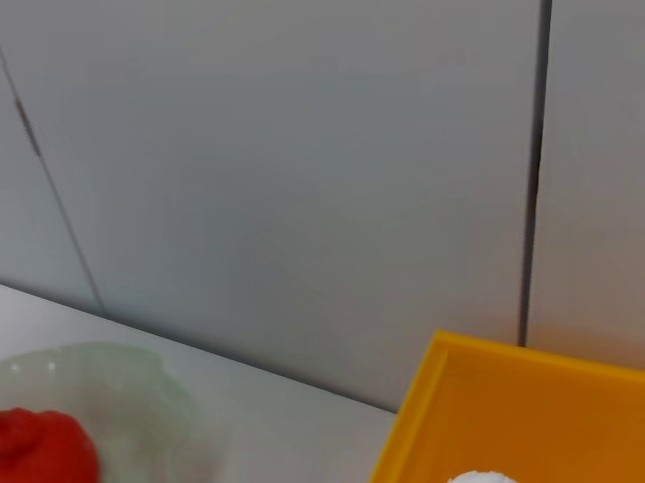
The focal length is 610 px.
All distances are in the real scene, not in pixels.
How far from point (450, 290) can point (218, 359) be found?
0.761 feet

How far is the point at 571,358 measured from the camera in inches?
13.38

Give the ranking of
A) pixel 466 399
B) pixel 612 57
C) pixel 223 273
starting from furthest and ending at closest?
pixel 223 273 → pixel 466 399 → pixel 612 57

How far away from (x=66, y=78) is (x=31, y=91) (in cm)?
4.6

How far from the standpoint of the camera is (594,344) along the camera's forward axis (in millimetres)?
356

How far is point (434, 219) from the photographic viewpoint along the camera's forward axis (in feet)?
1.186

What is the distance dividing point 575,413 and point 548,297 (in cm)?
6.6

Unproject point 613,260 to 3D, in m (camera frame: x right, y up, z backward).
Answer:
(0.149, -0.009, -0.323)

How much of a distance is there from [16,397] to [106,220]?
0.505 feet

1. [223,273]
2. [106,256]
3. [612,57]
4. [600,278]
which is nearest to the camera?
[612,57]

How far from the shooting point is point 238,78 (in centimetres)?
37.4

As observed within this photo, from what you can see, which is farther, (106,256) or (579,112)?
(106,256)

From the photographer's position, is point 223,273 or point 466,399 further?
point 223,273

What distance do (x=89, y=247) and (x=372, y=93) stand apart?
1.096 feet

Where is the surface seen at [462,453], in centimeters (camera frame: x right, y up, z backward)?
(8.7, -13.8, -40.2)

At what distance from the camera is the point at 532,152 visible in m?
0.313

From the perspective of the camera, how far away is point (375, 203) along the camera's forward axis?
0.376m

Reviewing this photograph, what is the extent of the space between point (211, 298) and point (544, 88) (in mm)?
316

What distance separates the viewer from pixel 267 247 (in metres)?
0.442

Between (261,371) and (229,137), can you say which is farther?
(261,371)

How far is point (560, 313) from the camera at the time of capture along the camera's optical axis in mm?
356

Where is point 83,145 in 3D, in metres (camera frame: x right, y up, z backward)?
(-0.191, 0.076, -0.479)

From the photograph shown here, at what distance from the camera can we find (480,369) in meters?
0.363
